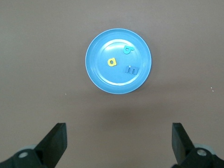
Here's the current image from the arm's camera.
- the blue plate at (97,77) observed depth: 548mm
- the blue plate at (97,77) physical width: 198mm
